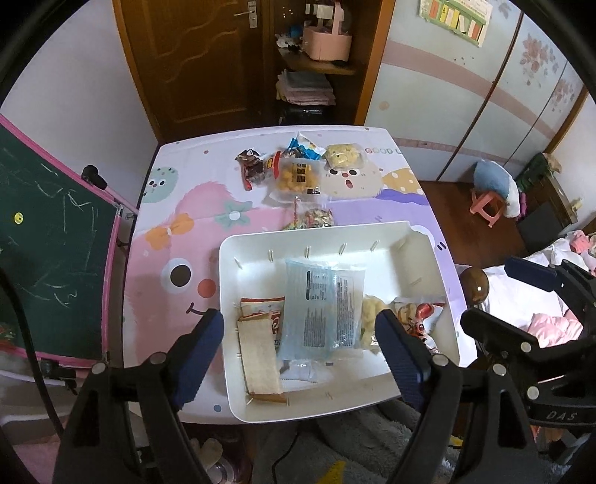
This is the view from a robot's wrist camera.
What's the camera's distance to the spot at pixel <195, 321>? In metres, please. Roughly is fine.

Somewhere near 0.34 m.

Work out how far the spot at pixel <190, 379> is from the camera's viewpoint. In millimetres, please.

Roughly 73 mm from the viewpoint.

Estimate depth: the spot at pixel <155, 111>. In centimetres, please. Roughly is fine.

Maybe 117 cm.

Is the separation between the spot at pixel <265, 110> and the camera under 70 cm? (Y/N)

N

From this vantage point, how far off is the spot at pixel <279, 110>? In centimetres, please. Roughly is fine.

Roughly 128 cm.

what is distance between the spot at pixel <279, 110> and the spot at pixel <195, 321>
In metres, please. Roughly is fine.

Roughly 1.41 m.

